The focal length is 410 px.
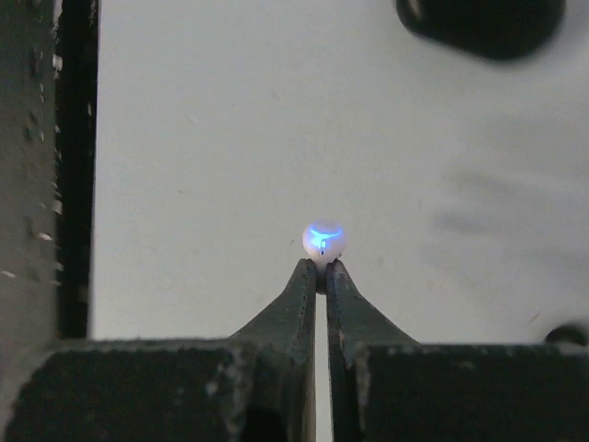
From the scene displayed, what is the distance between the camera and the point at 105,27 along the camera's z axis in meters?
0.201

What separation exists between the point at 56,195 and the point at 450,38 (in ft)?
0.697

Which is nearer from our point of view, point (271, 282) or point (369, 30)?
point (369, 30)

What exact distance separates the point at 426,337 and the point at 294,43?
164 millimetres

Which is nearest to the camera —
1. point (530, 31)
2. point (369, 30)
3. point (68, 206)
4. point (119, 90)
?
point (530, 31)

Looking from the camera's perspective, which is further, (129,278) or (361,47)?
(129,278)

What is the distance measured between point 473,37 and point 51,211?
228mm

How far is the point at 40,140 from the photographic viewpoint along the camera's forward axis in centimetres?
22.2

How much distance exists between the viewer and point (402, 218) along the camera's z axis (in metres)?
0.201

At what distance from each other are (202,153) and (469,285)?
153 mm

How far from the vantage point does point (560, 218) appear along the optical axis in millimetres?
186

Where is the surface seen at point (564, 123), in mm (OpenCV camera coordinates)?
(122, -44, 174)

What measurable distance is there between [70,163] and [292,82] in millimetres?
127

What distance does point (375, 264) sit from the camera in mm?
210

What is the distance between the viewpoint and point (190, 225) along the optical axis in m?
0.223

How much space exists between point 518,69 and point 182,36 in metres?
0.154

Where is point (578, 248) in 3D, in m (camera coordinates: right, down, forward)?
(0.139, 0.014, 0.188)

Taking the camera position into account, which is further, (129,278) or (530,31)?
(129,278)

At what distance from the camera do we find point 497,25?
150 millimetres

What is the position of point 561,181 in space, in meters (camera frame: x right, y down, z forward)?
(0.125, -0.018, 0.181)

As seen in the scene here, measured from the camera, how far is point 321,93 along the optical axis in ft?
0.627

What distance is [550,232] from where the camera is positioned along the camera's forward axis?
0.189 meters

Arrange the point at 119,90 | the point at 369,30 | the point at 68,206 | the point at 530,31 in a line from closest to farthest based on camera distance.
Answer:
the point at 530,31, the point at 369,30, the point at 119,90, the point at 68,206
